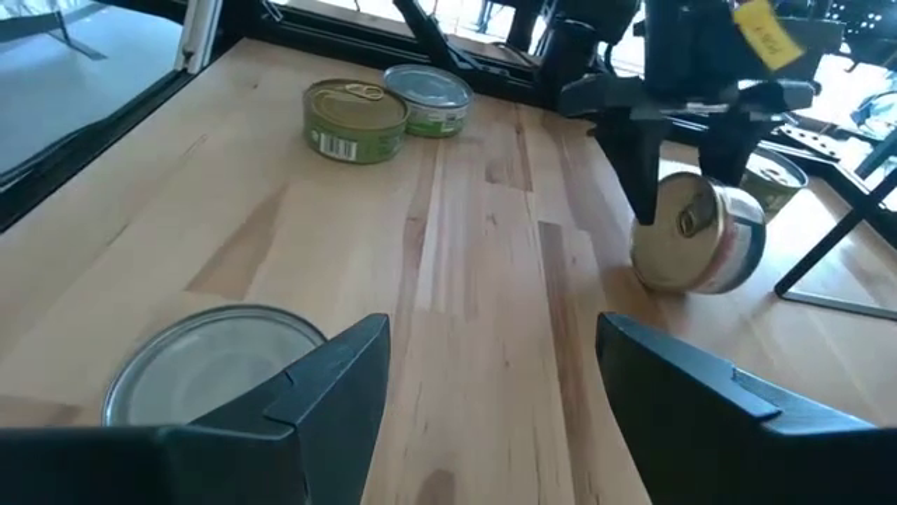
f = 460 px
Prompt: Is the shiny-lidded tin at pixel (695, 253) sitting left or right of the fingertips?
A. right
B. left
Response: A. right

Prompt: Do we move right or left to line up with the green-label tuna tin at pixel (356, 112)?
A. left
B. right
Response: A. left

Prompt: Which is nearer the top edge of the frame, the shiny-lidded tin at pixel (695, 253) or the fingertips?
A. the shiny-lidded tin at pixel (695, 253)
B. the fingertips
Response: A. the shiny-lidded tin at pixel (695, 253)

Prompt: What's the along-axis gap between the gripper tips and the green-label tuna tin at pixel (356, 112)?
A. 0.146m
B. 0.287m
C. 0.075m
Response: B. 0.287m

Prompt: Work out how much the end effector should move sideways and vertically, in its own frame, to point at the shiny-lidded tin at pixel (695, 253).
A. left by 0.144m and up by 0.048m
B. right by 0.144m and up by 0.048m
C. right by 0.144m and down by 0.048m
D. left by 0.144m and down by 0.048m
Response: C. right by 0.144m and down by 0.048m

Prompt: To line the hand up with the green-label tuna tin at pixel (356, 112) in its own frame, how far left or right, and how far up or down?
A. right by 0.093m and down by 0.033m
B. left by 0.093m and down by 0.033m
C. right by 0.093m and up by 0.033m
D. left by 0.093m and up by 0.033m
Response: D. left by 0.093m and up by 0.033m

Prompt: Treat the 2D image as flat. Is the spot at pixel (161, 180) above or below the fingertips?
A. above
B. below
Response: A. above

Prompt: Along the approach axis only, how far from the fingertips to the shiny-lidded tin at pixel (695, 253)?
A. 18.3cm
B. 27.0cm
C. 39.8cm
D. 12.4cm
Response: A. 18.3cm

